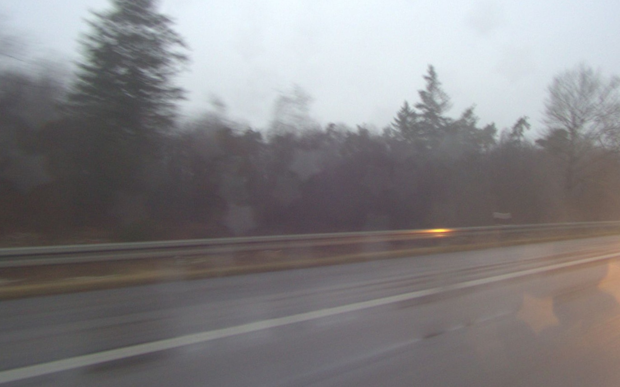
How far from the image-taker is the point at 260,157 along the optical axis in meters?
46.0

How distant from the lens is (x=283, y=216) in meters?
28.6

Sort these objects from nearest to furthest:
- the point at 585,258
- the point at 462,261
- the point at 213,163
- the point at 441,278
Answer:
the point at 441,278 → the point at 462,261 → the point at 585,258 → the point at 213,163

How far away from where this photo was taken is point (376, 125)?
72.3 metres

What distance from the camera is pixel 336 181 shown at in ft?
99.4

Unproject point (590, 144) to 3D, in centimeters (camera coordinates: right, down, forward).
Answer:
(3039, -512, 4793)

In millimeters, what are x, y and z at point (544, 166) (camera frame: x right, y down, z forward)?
(26725, -2905, 50416)

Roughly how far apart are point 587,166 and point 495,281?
45.8 m

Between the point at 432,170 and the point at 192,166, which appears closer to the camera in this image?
the point at 432,170

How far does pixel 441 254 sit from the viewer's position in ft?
46.1

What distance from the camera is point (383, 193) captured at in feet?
101

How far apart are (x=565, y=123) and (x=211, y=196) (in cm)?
3675

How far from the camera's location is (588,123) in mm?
44298

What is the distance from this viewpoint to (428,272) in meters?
10.2

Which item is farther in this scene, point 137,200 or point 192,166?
point 137,200

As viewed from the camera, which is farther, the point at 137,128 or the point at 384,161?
the point at 137,128

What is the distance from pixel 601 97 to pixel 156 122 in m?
47.1

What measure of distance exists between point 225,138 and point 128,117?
12670 millimetres

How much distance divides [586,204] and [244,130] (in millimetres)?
39226

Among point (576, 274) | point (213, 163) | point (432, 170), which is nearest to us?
point (576, 274)

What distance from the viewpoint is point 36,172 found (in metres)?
25.6

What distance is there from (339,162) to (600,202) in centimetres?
3688

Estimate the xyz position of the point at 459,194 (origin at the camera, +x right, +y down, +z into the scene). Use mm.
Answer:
(12072, 127, 35765)
